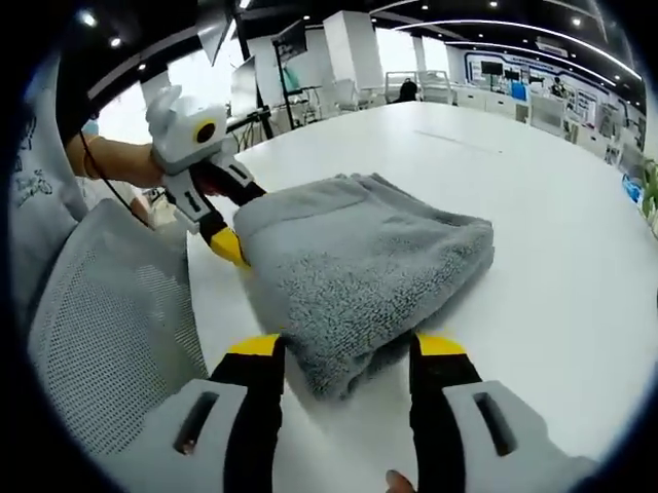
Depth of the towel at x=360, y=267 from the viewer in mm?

138

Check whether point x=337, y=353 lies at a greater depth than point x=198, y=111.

no

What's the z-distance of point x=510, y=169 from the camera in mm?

291

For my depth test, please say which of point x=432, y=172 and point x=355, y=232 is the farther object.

point x=432, y=172

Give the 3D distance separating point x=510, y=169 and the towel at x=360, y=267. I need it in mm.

364

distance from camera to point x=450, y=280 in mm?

120

